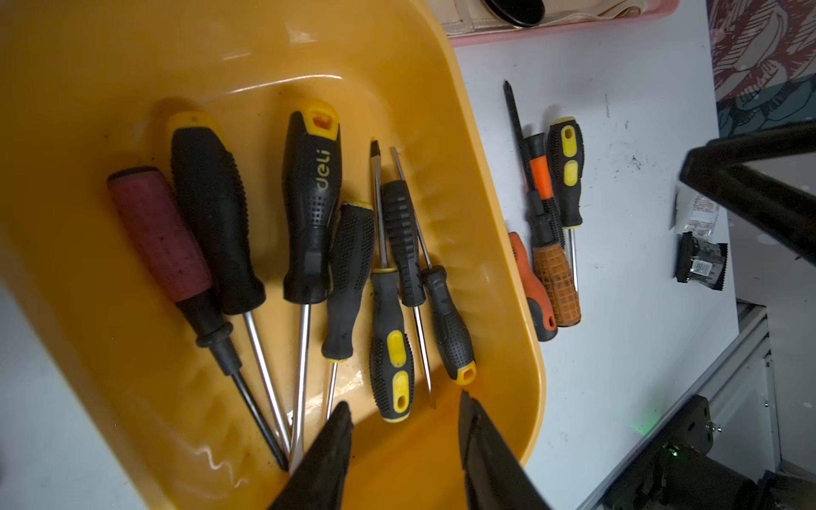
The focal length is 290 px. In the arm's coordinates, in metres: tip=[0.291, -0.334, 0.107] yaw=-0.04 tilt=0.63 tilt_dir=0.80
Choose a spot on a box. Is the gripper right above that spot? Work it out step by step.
Box: at (264, 53)
Going straight down, the gripper lands at: (349, 345)
Offset right in the picture ≈ -0.040 m
Offset up in the picture ≈ 0.136 m
Picture right, in the arm's axes = (cos(yaw), sin(yaw)) = (cos(-0.04), sin(-0.04)) = (0.999, -0.040)
Picture up, in the arm's axes = (-sin(yaw), cos(yaw)) = (0.040, 0.999)
Move = offset right × picture right + offset up × picture up = -0.040 × (0.999, -0.040) + 0.136 × (0.040, 0.999) = (-0.035, 0.137) m
New position = tip + move = (0.291, -0.334) + (-0.035, 0.137) = (0.256, -0.197) m
Length of the move = √((-0.035)² + 0.137²) = 0.141 m
Lined up (within 0.02 m)? 0.141 ≥ 0.02, so no
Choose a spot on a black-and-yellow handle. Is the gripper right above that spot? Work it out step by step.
Black-and-yellow handle: at (393, 353)
Going straight down, the gripper lands at: (349, 345)
Offset right in the picture ≈ 0.024 m
Offset up in the picture ≈ -0.006 m
Picture right, in the arm's axes = (cos(yaw), sin(yaw)) = (cos(-0.04), sin(-0.04)) = (0.999, -0.040)
Picture up, in the arm's axes = (-sin(yaw), cos(yaw)) = (0.040, 0.999)
Move = offset right × picture right + offset up × picture up = 0.024 × (0.999, -0.040) + (-0.006) × (0.040, 0.999) = (0.024, -0.007) m
New position = tip + move = (0.291, -0.334) + (0.024, -0.007) = (0.315, -0.341) m
Length of the move = √(0.024² + (-0.007)²) = 0.025 m
Lined up (within 0.02 m)? 0.025 ≥ 0.02, so no
